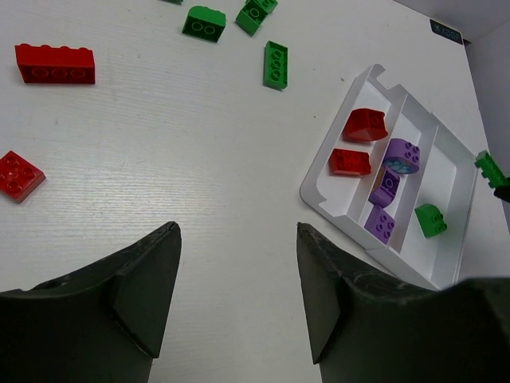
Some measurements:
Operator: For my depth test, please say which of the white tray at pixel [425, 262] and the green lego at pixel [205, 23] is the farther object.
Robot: white tray
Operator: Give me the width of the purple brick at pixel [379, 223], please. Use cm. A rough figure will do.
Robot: 4
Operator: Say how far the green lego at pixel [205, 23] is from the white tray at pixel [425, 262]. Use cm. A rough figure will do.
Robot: 47
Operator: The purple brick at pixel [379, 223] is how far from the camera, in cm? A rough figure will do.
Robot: 43
